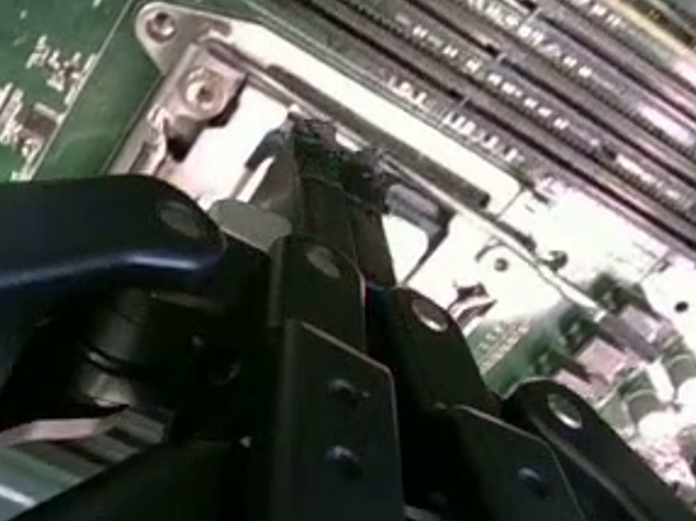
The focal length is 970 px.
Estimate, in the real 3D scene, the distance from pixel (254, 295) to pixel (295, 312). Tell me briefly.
distance from pixel (254, 295) to pixel (295, 312) is roughly 11 mm

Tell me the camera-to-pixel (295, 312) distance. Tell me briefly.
Measured from the camera, pixel (295, 312) is 105 mm away.

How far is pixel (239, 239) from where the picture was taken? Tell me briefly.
Along the camera's viewing axis, pixel (239, 239) is 126 mm out.

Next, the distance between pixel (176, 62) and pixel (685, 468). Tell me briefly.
Straight-line distance, pixel (176, 62) to pixel (685, 468): 159 mm.

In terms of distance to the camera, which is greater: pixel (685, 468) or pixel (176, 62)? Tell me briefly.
Comparing pixel (685, 468) with pixel (176, 62), the object at greater depth is pixel (685, 468).

